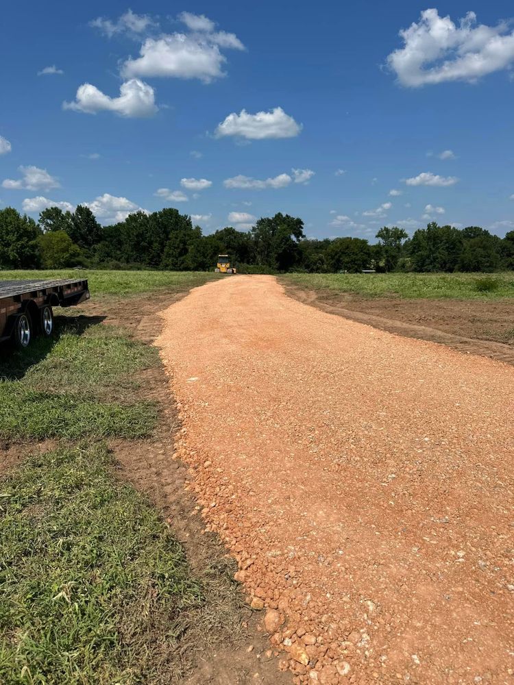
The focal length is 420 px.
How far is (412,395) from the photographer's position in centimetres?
639

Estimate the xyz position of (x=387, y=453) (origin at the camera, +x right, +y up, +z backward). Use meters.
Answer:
(1.46, -1.24, -4.66)

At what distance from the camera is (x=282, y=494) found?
4004 millimetres

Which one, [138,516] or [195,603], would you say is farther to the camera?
[138,516]

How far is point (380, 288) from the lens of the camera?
24500 mm

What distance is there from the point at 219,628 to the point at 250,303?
15464 mm

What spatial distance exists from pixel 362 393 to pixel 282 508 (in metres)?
3.14

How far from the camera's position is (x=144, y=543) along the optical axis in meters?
3.41

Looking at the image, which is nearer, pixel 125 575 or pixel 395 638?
pixel 395 638

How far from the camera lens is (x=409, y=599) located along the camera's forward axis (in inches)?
111

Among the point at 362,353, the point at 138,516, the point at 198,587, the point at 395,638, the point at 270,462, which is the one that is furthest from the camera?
the point at 362,353

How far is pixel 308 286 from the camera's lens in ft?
89.5

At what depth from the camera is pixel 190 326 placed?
1327 cm

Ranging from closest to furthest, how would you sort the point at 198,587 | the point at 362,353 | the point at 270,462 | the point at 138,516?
the point at 198,587, the point at 138,516, the point at 270,462, the point at 362,353

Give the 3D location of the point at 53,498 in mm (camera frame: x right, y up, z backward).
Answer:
(-1929, -1475, -3953)

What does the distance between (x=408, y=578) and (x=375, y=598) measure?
32 centimetres

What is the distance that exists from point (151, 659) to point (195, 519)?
4.47 feet

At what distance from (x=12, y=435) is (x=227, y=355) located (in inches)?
179

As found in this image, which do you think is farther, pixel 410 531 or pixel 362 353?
pixel 362 353

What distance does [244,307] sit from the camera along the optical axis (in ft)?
55.1

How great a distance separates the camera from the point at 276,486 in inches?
163

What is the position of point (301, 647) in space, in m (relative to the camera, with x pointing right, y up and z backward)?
(0.27, -1.88, -2.57)

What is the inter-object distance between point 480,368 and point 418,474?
181 inches
